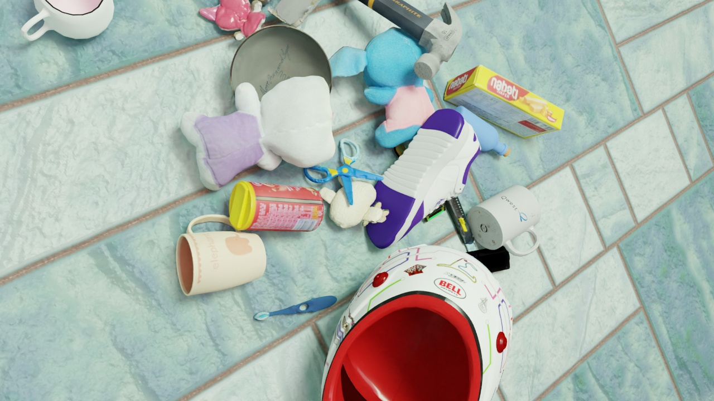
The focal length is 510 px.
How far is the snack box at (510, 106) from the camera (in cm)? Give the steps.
Endpoints: (452, 78), (559, 129)
Real size: about 21.3 cm
Apparent size = sqrt((559 - 452)^2 + (129 - 78)^2) = 119 px
Depth = focal length * real size / apparent size = 510 * 21.3 / 119 = 91.3 cm
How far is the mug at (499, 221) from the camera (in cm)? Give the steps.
Endpoints: (466, 215), (540, 215)
Real size: about 13.0 cm
Apparent size = 540 - 466 = 74 px
Depth = focal length * real size / apparent size = 510 * 13.0 / 74 = 89.6 cm
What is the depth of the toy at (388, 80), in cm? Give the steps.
Endpoints: (343, 46), (408, 141)
Real size: about 18.5 cm
Apparent size = sqrt((408 - 343)^2 + (141 - 46)^2) = 115 px
Depth = focal length * real size / apparent size = 510 * 18.5 / 115 = 82.0 cm
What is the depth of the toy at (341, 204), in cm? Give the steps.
Endpoints: (332, 222), (388, 210)
Real size: about 8.9 cm
Apparent size = sqrt((388 - 332)^2 + (222 - 210)^2) = 57 px
Depth = focal length * real size / apparent size = 510 * 8.9 / 57 = 79.6 cm
